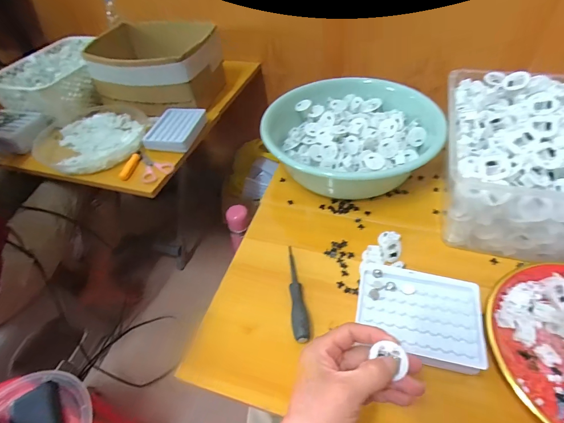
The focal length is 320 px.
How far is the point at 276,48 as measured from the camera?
0.832 meters

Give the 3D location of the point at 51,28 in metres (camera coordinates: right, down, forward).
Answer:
(-0.574, -0.454, 0.806)

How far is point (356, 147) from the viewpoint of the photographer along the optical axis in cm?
54.6

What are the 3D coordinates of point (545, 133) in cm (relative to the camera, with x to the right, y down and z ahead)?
(31.5, -9.3, 38.7)

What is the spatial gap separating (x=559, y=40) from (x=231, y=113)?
867 millimetres

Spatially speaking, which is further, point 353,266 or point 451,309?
point 353,266

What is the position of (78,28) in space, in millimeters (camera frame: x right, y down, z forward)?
(-529, -477, 845)

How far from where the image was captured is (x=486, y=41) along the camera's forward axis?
2.436 ft

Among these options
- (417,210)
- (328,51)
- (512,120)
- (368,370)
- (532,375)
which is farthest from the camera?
(328,51)

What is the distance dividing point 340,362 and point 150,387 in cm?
66.2

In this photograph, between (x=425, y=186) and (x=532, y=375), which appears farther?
(x=425, y=186)

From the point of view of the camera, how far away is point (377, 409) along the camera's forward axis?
345 millimetres

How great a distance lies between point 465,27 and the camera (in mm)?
744

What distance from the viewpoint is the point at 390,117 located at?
554mm

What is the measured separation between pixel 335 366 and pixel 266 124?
38.8cm

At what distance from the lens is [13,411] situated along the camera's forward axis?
1.689 ft

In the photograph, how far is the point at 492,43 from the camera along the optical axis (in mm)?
739

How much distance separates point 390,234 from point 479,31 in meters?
0.592

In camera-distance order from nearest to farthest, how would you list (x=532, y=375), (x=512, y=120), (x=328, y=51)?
(x=532, y=375) < (x=512, y=120) < (x=328, y=51)

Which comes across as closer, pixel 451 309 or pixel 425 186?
pixel 451 309

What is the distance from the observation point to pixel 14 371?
0.654 meters

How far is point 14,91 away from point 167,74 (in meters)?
0.301

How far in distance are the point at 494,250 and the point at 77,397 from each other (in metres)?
0.701
